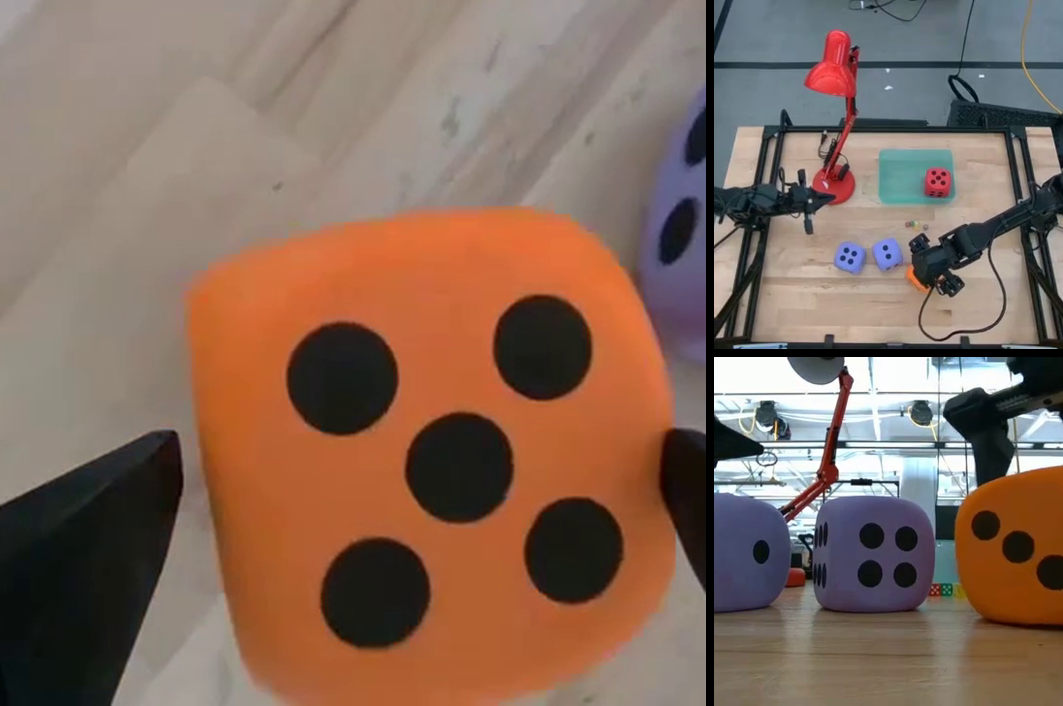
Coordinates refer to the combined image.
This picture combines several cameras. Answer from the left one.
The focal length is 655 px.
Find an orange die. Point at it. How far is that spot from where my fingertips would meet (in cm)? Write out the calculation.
Where the fingertips would meet: at (421, 459), depth ≈ 10.9 cm
Orange die: at (432, 464), depth ≈ 10.0 cm
Ahead = object depth - fingertip depth = 10.0 - 10.9 = -0.9 cm
Right of the fingertips ≈ 0.1 cm
Down from the fingertips ≈ -0.1 cm
Straight-line distance = √(ahead² + right² + down²) = √((-0.9)² + 0.1² + (-0.1)²) = 0.9 cm
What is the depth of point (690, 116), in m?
0.173
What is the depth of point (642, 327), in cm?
10.6
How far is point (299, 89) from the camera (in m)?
0.180
